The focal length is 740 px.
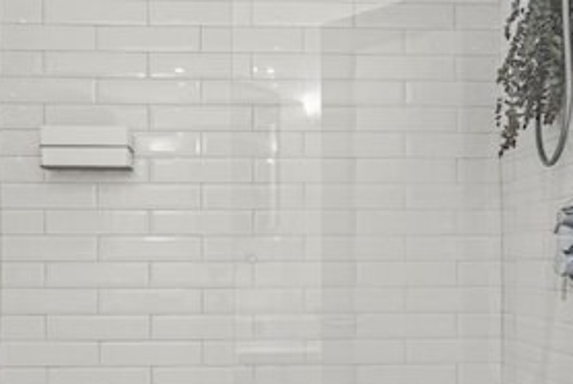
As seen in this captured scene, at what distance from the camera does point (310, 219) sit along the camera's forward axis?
1593mm

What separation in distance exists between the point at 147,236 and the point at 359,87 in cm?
90

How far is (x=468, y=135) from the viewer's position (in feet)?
5.18

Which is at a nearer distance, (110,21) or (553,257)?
(553,257)

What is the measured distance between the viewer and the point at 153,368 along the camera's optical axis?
7.06ft

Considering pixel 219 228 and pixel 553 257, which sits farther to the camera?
pixel 219 228

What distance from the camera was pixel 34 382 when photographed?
2115 millimetres

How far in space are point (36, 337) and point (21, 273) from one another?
0.20 meters

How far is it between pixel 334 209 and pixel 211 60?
88cm

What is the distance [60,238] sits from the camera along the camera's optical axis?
217 centimetres

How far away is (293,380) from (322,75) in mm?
660

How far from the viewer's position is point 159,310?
2.18 metres

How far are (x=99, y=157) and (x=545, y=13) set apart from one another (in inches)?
47.6

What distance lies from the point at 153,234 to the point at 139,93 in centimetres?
42

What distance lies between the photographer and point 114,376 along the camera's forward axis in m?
2.14

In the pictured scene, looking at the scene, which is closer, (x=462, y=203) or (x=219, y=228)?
(x=462, y=203)

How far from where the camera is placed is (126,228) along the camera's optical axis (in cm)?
219

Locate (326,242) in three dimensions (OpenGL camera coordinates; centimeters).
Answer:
(8, -11, -159)

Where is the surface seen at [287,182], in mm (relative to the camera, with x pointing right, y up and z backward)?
(0, 17, -1610)

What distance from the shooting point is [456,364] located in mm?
1567

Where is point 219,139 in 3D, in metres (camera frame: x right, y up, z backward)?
(-0.21, 0.15, -2.25)
